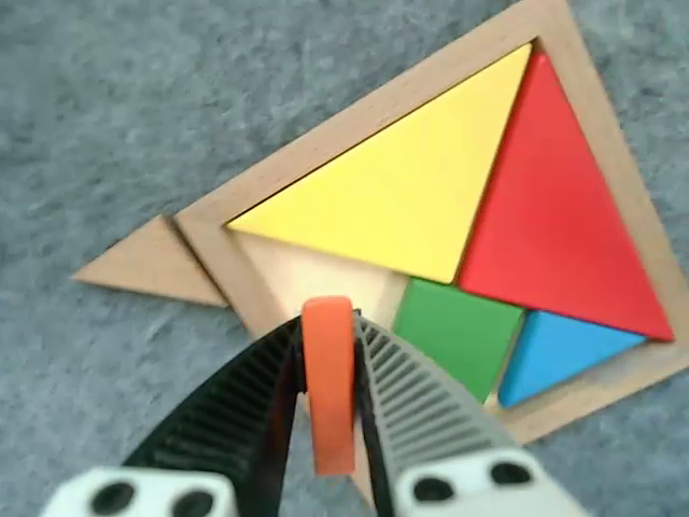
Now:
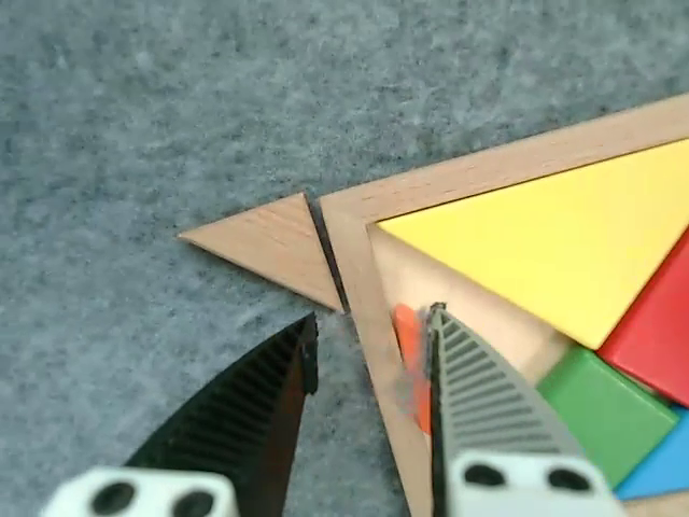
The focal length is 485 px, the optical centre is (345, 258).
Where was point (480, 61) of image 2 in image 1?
[280, 58]
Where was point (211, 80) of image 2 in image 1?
[63, 138]
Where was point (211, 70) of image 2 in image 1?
[60, 130]
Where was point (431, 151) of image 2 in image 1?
[263, 147]
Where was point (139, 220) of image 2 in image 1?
[42, 272]
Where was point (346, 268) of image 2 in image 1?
[216, 268]
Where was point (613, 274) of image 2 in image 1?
[444, 213]
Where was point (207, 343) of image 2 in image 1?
[127, 359]
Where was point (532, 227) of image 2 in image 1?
[361, 192]
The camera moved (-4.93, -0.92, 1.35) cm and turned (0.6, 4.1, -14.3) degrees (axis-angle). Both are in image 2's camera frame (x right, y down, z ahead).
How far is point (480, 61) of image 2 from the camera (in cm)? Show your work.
Match in image 1: (280, 58)
Lens distortion: small
Corrected for the turn = (280, 58) rotated by (-0.6, -4.1, 14.3) degrees = (296, 48)
Parallax in x = 296 - 480 = -184 px
Pixels from centre = 296 - 345 = -49 px
Depth = (focal length * move right - pixels from centre * move ahead) / parallax = (485 * (-4.93) - (-49) * 1.35) / (-184) = (-2391.05 - (-66.15)) / (-184) = -2324.9 / (-184) = 12.6 cm
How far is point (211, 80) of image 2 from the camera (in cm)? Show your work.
Match in image 1: (63, 138)
Lens distortion: small
Corrected for the turn = (63, 138) rotated by (-0.6, -4.1, 14.3) degrees = (56, 65)
Parallax in x = 56 - 211 = -155 px
Pixels from centre = 56 - 345 = -289 px
Depth = (focal length * move right - pixels from centre * move ahead) / parallax = (485 * (-4.93) - (-289) * 1.35) / (-155) = (-2391.05 - (-390.15)) / (-155) = -2000.9 / (-155) = 12.9 cm
